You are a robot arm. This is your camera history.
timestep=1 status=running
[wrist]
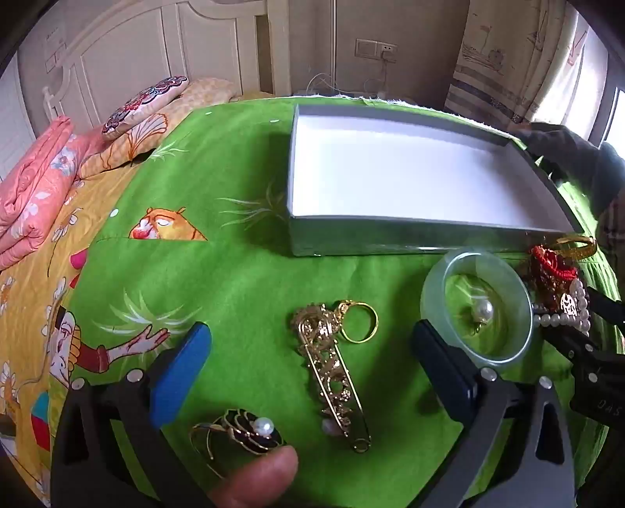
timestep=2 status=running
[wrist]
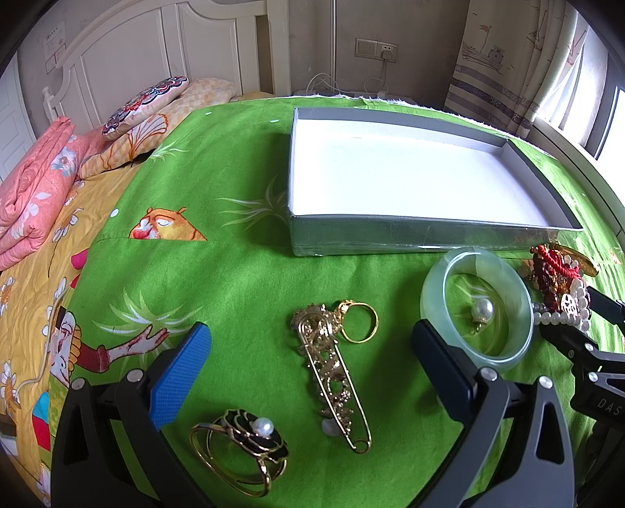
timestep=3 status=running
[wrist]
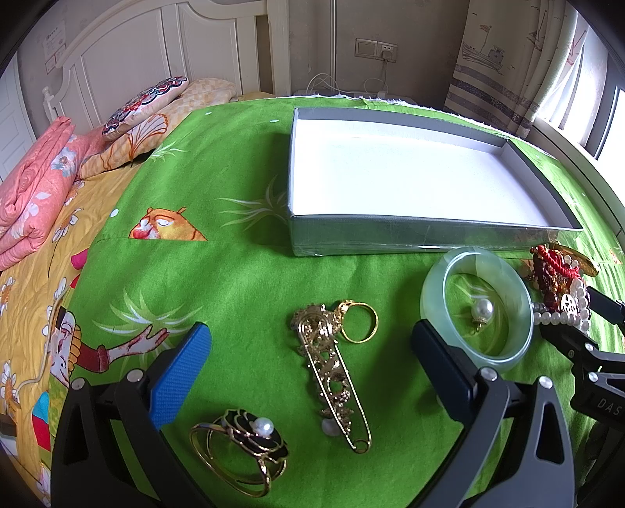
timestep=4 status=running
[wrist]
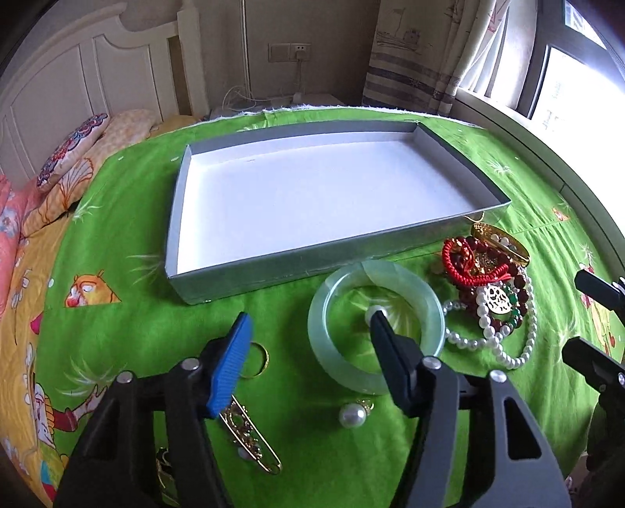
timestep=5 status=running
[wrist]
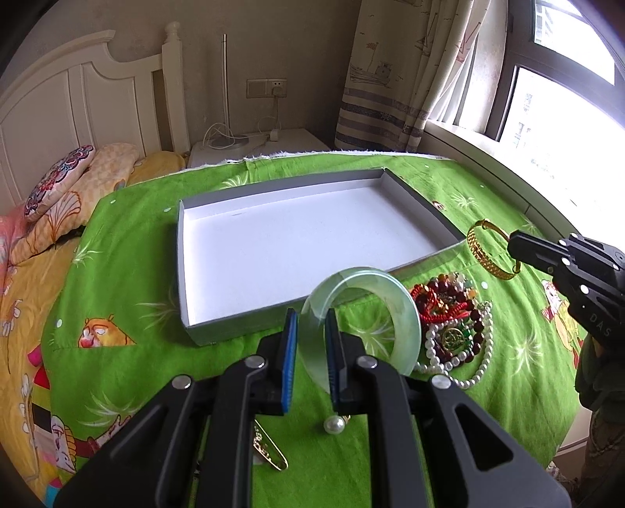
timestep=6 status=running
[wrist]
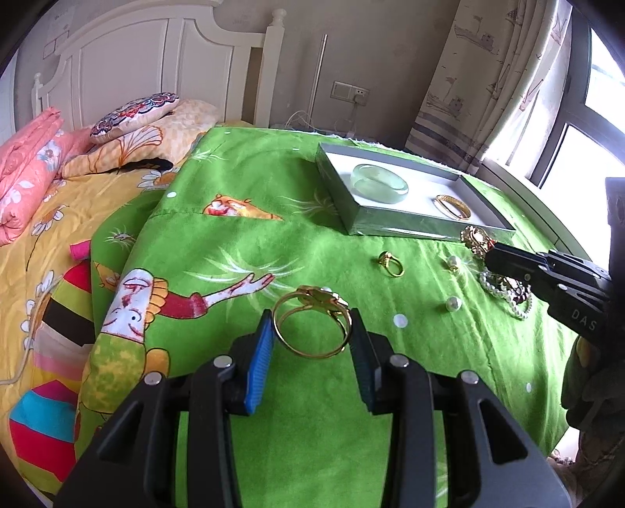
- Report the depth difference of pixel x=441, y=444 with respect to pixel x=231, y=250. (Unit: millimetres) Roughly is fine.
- about -80 mm
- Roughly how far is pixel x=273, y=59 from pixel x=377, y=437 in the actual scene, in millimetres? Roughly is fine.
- about 1131 mm
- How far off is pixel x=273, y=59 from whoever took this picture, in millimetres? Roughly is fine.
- about 735 mm
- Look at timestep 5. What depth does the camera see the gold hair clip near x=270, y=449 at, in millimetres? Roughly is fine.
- about 118 mm
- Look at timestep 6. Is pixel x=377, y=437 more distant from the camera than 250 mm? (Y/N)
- N
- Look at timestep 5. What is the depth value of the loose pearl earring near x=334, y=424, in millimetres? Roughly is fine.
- about 126 mm
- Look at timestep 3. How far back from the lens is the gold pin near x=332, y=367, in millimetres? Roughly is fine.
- about 102 mm
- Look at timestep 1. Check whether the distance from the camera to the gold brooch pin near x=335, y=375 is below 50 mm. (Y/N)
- N
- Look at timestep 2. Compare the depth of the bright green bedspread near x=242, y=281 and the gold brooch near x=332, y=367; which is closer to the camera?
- the gold brooch
